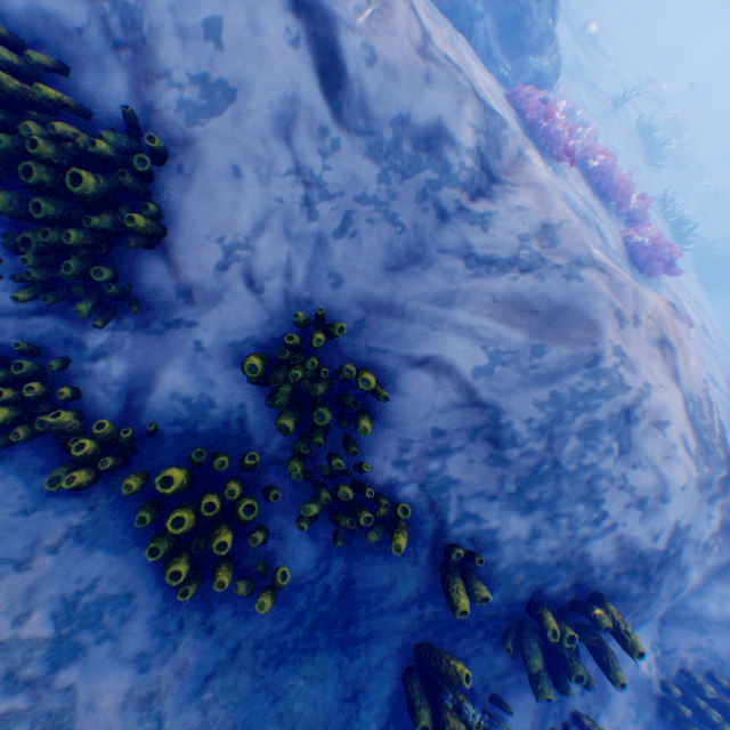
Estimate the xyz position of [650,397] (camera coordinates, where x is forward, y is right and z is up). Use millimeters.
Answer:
(3646, 2855, -325)

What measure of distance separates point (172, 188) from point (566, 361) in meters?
4.07

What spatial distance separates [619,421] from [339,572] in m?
3.08

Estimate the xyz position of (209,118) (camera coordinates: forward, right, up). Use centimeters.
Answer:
(324, -138, 219)

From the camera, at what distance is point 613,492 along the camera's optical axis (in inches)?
138

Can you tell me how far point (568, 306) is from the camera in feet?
12.1

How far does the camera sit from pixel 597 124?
58.0ft

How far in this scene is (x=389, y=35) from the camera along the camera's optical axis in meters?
3.46

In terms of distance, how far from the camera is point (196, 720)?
296cm

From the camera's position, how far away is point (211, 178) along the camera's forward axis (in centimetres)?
332

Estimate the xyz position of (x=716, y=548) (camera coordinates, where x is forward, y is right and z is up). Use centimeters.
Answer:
(525, 507, -264)

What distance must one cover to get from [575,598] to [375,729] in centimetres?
233

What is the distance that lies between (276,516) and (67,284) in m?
3.00

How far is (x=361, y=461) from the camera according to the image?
3.71 m

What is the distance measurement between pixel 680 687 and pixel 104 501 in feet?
25.2

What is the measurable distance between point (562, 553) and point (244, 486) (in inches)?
125

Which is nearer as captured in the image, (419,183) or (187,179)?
(187,179)

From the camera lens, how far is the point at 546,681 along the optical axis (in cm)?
351

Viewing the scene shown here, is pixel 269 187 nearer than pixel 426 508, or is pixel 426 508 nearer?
pixel 269 187

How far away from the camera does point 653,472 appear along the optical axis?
3.57 m

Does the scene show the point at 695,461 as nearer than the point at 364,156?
No
